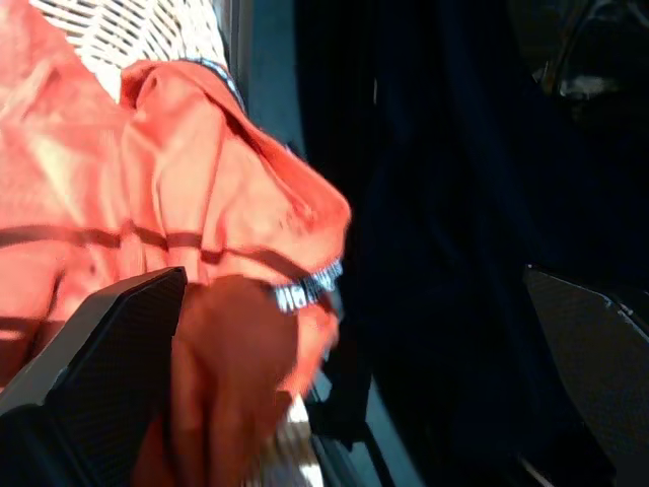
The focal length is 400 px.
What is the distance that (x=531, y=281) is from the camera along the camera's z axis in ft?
0.325

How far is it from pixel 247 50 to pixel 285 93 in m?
0.024

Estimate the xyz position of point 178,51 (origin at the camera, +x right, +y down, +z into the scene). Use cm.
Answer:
(-6.8, -9.1, 18.8)

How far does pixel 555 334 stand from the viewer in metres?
0.092

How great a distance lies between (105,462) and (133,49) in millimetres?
182

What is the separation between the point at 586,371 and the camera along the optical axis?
8.2cm

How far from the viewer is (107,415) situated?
0.233 ft

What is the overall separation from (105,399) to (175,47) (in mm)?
171

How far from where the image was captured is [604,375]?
0.255ft

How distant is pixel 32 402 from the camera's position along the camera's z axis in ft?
0.176

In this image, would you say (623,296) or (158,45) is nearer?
(623,296)

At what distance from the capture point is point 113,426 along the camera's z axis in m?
0.073

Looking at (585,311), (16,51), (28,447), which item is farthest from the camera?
(16,51)

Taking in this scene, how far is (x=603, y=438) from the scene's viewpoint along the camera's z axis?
0.080m

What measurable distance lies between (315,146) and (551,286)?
0.133 meters

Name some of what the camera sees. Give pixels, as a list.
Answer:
- orange-red cloth [152,204]

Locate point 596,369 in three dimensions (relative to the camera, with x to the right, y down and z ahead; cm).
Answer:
(5.5, 2.6, 8.0)
